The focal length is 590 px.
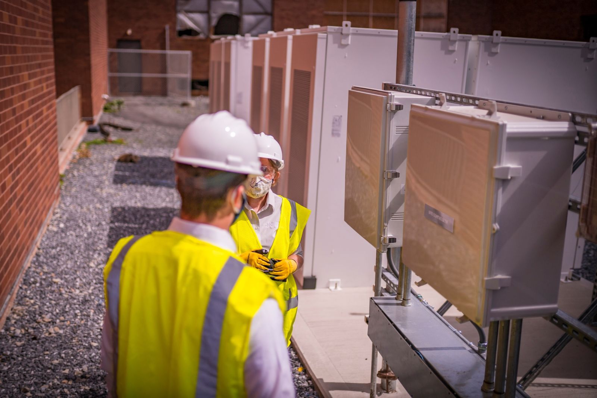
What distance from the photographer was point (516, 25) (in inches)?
943

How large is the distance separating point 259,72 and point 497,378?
6481mm

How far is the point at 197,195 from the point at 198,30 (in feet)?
95.3

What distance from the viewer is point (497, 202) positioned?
2127 mm

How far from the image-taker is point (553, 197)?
7.14ft

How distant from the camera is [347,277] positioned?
6211 millimetres

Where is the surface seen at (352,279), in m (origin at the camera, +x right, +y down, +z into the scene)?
(0.57, 0.84, 6.23)

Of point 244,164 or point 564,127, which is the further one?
point 564,127

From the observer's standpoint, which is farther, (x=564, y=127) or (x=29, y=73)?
(x=29, y=73)

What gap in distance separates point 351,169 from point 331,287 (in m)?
2.71

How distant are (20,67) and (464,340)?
5.48 m

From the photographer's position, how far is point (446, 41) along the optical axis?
587cm

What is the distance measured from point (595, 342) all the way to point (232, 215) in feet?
5.01

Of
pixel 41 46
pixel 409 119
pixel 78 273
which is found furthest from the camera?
pixel 41 46

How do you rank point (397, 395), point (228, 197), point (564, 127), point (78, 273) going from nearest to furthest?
point (228, 197)
point (564, 127)
point (397, 395)
point (78, 273)

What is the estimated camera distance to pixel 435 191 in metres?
2.53

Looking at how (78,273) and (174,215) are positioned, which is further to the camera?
(174,215)

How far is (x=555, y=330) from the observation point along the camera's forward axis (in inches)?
213

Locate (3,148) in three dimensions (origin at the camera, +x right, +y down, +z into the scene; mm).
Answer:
(-2680, -456, 5402)

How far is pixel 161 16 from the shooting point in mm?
28828

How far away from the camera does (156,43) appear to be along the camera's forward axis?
29266 mm

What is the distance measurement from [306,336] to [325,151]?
180cm

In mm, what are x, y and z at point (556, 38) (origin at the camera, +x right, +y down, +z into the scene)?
(9001, -5591, 20719)
